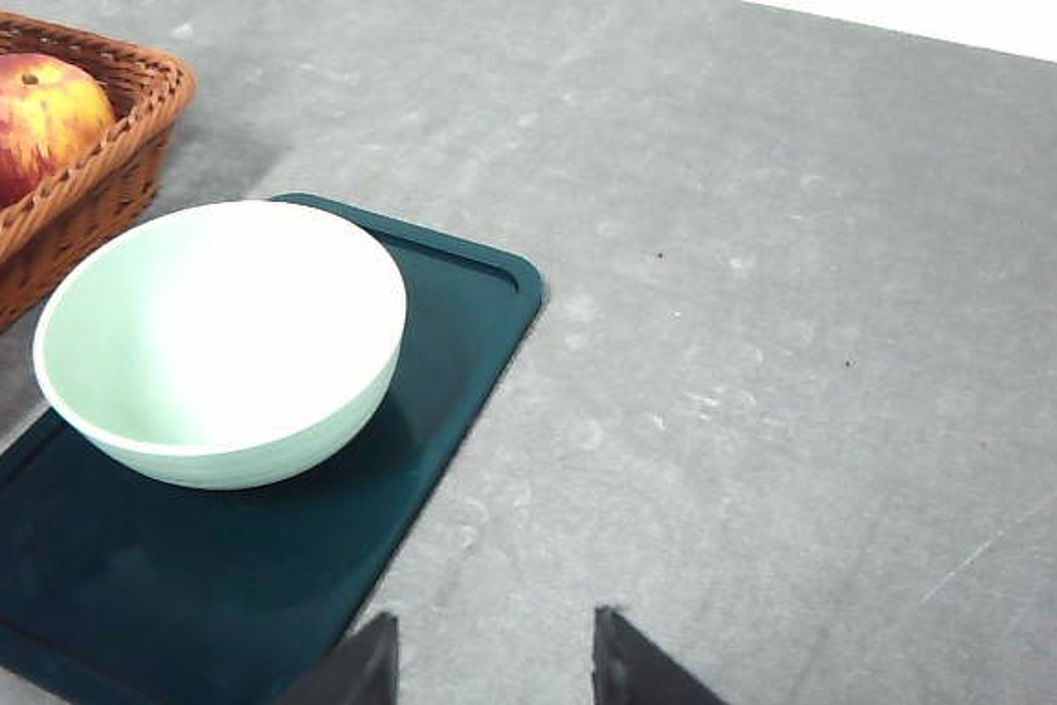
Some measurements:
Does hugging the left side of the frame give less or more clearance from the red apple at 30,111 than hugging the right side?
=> Less.
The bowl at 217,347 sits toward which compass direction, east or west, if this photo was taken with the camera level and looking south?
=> East.
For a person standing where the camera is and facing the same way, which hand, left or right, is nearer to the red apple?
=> Left.
